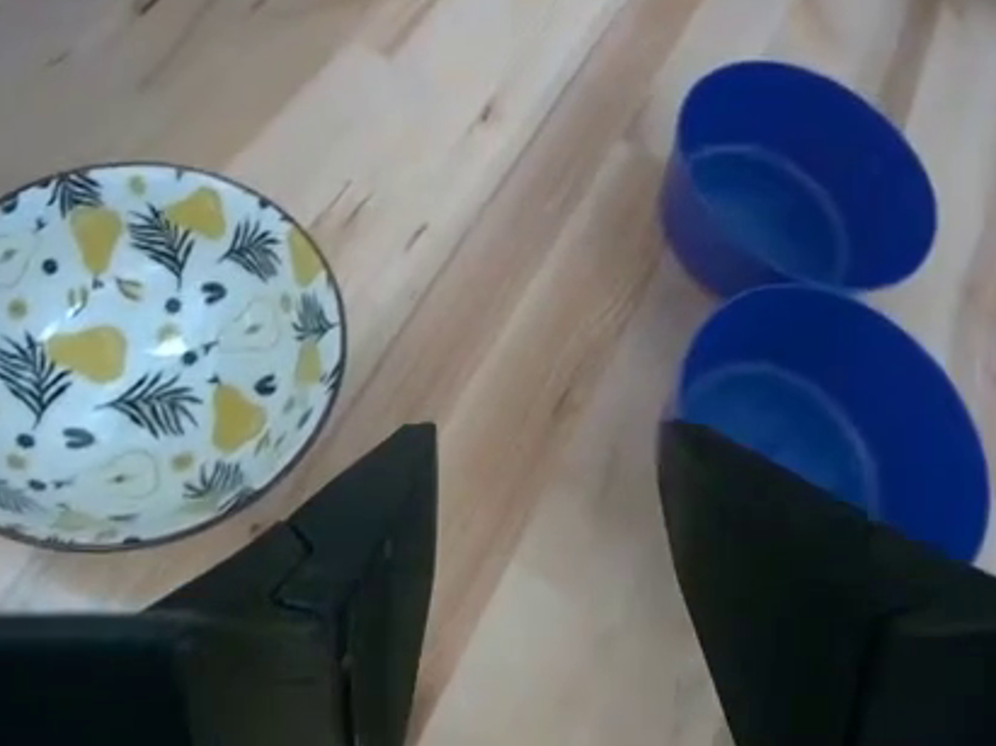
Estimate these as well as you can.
Which vertical line of a 3x3 composition grid lies closer to the blue bowl at (x=810, y=379): right or left?
right
Pulling the blue bowl at (x=810, y=379) to centre it in the picture: is the trailing edge its left or right side?
right
